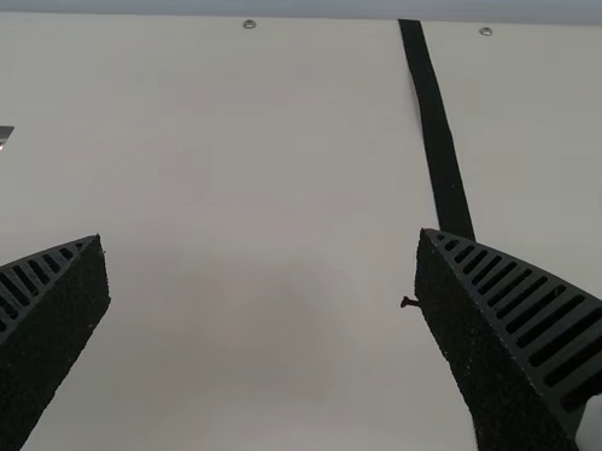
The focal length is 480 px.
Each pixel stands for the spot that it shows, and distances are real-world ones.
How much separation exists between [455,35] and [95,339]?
0.46 metres

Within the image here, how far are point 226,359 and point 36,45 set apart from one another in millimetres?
411

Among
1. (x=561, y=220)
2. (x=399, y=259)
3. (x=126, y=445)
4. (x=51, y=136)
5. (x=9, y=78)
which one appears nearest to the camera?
(x=126, y=445)

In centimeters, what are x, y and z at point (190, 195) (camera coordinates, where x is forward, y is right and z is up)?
(36.3, -8.5, 2.2)

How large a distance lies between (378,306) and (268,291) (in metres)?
0.07

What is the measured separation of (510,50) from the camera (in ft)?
1.64

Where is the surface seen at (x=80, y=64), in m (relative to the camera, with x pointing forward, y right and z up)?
(0.471, -0.219, 0.160)

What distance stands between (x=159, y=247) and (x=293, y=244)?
9.4 centimetres

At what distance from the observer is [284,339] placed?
0.29 meters

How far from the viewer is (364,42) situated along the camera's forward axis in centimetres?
50.4

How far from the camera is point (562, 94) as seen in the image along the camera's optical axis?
0.46 metres

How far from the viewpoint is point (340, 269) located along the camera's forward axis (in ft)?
1.06

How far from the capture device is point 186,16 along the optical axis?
1.746 ft

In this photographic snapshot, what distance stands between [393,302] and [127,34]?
40.3 cm

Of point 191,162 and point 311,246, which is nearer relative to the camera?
point 311,246

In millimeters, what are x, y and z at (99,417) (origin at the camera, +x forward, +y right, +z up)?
(257, -113, -108)

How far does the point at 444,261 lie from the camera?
4.18 inches

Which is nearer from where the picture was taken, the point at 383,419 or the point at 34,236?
the point at 383,419

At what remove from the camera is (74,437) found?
0.25 metres

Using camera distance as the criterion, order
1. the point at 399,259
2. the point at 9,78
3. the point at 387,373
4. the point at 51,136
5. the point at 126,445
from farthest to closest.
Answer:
the point at 9,78
the point at 51,136
the point at 399,259
the point at 387,373
the point at 126,445

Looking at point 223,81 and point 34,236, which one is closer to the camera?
point 34,236

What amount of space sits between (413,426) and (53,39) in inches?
19.91

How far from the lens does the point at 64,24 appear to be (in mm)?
518
